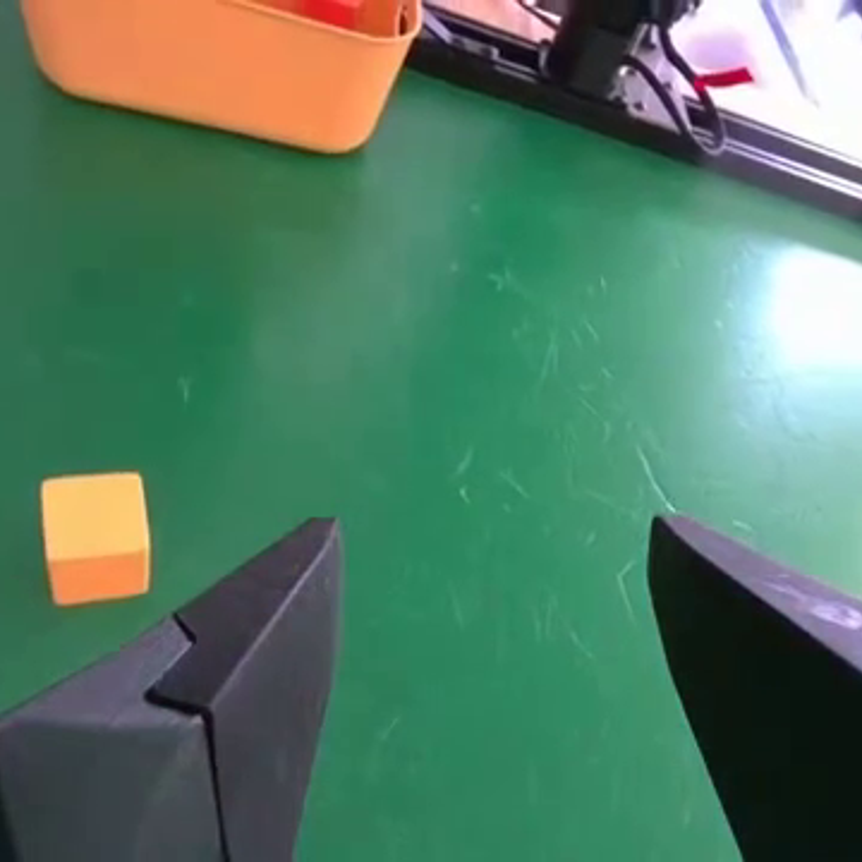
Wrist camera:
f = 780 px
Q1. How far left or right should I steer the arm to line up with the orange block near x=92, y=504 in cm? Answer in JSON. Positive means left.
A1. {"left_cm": 11.9}

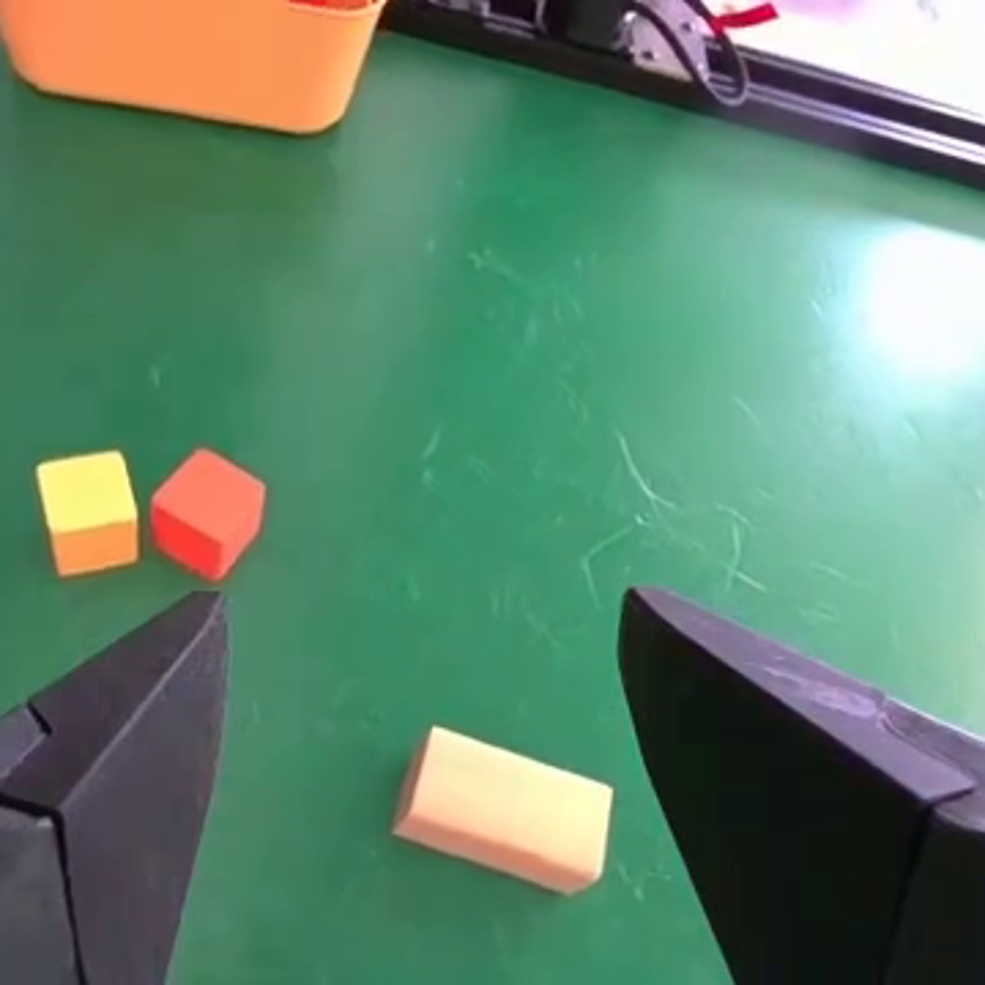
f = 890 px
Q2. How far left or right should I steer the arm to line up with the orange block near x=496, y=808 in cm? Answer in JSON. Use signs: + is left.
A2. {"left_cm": -3.0}

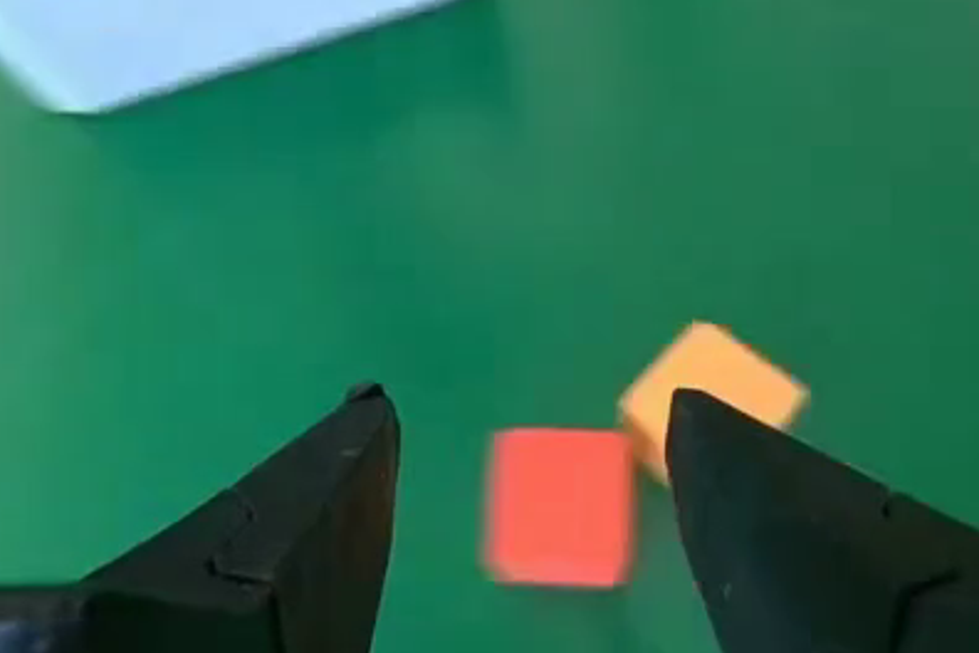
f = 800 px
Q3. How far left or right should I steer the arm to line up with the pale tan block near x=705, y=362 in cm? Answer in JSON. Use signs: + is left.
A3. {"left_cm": -4.7}

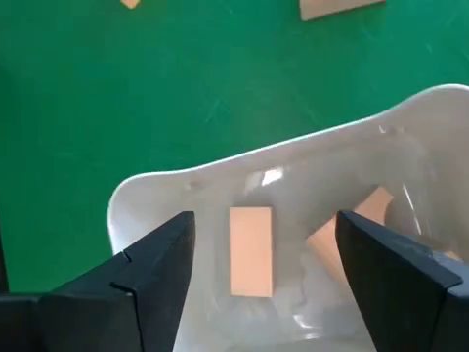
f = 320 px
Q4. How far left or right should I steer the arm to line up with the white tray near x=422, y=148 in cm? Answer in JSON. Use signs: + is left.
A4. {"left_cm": -10.4}

